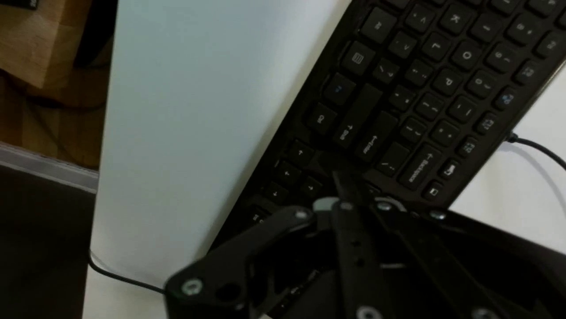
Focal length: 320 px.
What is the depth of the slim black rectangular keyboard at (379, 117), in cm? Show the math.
True span ≈ 13.5 cm
Endpoints: (308, 76), (475, 173)
Apparent span = √((475 − 308)² + (173 − 76)²) = 193 px
Depth = focal length × true span ÷ apparent span = 320 × 13.5 ÷ 193 = 22.4 cm
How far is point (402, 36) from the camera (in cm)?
21.2
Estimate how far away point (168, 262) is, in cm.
29.8
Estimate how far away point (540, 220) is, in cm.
25.1
